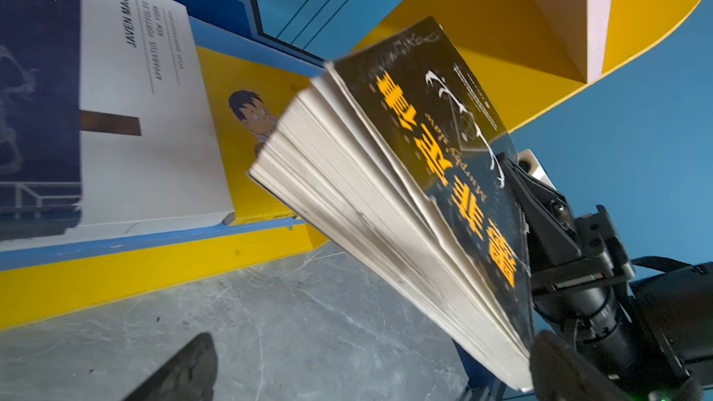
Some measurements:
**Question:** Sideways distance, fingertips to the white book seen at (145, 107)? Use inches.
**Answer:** left by 5.6 in

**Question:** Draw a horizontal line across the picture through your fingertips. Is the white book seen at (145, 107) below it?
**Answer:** no

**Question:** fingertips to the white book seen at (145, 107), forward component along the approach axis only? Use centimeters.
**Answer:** 13.9 cm

